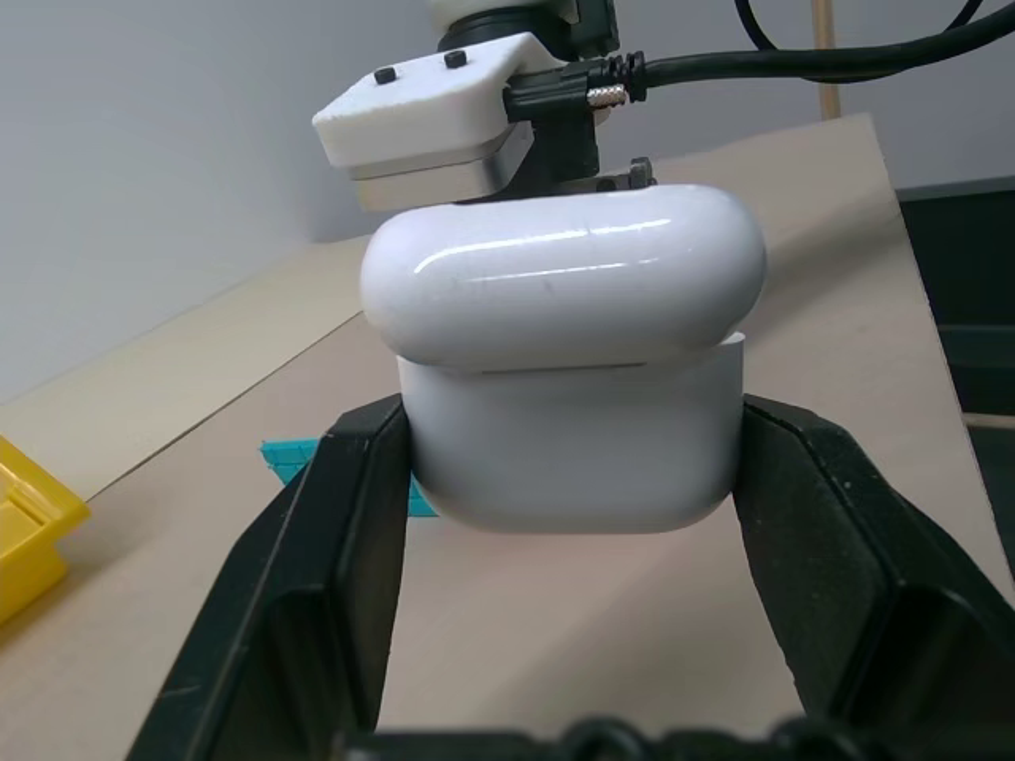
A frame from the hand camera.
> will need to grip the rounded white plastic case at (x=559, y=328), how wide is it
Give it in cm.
4.6 centimeters wide.
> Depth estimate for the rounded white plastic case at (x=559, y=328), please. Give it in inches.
The rounded white plastic case at (x=559, y=328) sits about 2.8 inches away.
